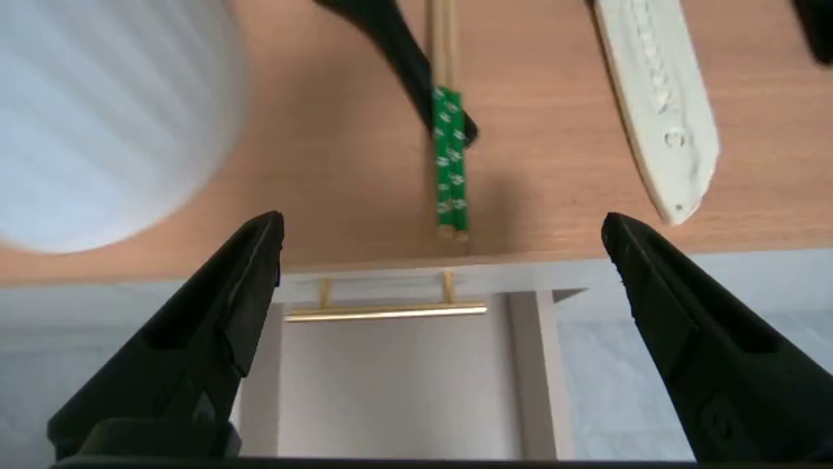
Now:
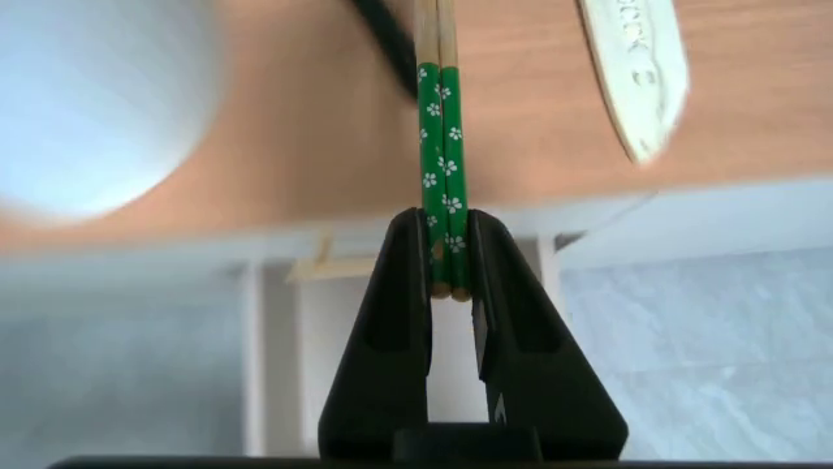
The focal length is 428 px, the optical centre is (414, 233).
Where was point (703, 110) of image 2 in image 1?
[729, 175]
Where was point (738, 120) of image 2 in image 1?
[763, 187]
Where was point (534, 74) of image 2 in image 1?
[564, 129]
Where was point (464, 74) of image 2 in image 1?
[493, 124]
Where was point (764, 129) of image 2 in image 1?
[789, 198]
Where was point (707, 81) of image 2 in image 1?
[731, 147]
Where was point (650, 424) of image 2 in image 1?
out of view
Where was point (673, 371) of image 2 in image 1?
[658, 433]
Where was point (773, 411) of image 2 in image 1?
out of view
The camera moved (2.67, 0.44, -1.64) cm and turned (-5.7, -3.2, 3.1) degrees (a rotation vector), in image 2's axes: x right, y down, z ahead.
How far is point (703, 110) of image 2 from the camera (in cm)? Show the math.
Same point in image 1: (729, 175)
Lens distortion: small
Without the rotation = (729, 175) rotated by (5.7, 3.2, -3.1) degrees = (770, 108)
Shift in x = 770 - 703 = 67 px
Pixels from centre = 770 - 414 = 356 px
Depth = (focal length · move right - pixels from centre · move ahead) / shift = (428 · 2.67 - 356 · (-1.64)) / 67 = (1142.76 - (-583.84)) / 67 = 1726.6 / 67 = 25.8 cm
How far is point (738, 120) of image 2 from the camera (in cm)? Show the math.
Same point in image 1: (763, 187)
Lens distortion: small
Without the rotation = (763, 187) rotated by (5.7, 3.2, -3.1) degrees = (807, 119)
Shift in x = 807 - 738 = 69 px
Pixels from centre = 807 - 414 = 393 px
Depth = (focal length · move right - pixels from centre · move ahead) / shift = (428 · 2.67 - 393 · (-1.64)) / 69 = (1142.76 - (-644.52)) / 69 = 1787.28 / 69 = 25.9 cm
